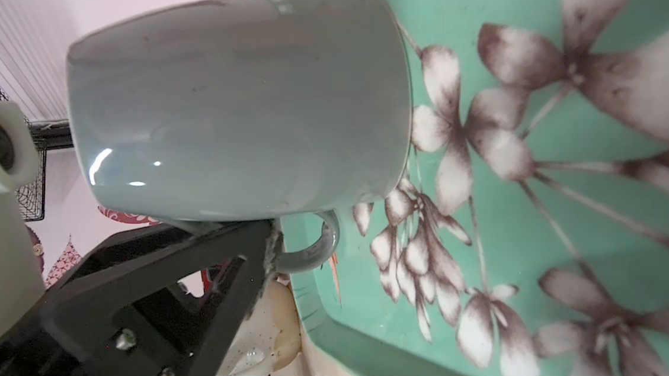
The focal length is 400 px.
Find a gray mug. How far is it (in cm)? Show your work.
Position in the image: (241, 102)
Opposite edges: (75, 147), (409, 124)
Size in pixels = √((409 − 75)² + (147 − 124)²) = 335 px
True size ≈ 10.8 cm
Depth = focal length × true size ÷ size in pixels = 400 × 10.8 ÷ 335 = 12.9 cm
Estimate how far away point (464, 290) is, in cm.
13.0
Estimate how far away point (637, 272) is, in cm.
7.6
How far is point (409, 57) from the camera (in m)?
0.142
